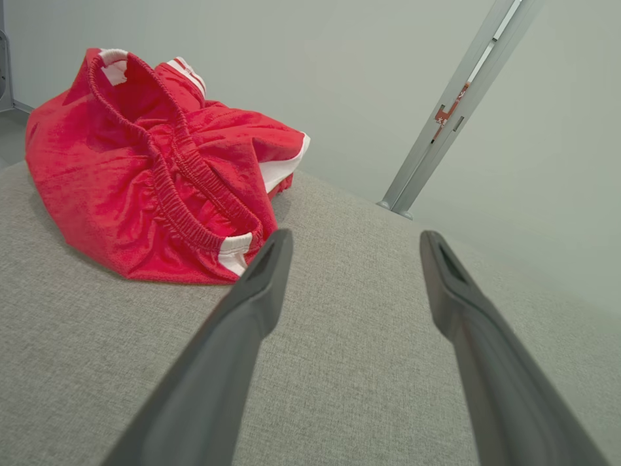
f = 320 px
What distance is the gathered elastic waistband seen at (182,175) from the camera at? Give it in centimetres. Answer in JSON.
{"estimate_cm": 25.2}
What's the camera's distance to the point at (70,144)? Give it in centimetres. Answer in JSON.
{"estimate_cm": 26.2}
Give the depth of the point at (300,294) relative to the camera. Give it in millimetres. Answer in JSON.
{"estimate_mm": 276}
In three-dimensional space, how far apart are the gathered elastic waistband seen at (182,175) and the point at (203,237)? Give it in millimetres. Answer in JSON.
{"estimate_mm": 54}
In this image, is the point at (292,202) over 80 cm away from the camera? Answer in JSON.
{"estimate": false}
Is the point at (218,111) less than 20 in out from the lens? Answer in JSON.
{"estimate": true}
